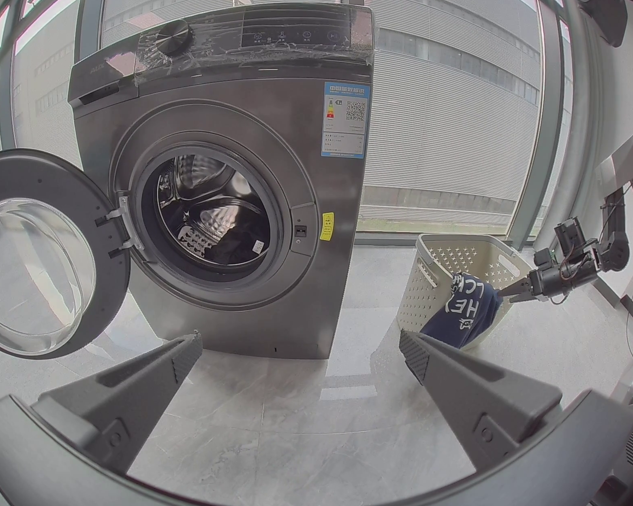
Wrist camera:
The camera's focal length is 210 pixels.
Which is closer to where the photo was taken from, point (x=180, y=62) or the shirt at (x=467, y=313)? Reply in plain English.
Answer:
I'd say point (x=180, y=62).
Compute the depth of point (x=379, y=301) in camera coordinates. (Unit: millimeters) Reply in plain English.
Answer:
That's 879 millimetres.
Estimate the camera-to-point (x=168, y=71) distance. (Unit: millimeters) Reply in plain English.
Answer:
199 millimetres from the camera.
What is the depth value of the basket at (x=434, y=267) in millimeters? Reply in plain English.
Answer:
Estimated at 530 millimetres.
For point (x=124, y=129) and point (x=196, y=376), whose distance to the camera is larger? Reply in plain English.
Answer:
Point (x=196, y=376) is deeper.
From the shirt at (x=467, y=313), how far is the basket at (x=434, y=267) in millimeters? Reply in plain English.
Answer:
Just about 145 millimetres.
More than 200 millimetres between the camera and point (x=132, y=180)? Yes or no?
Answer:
Yes
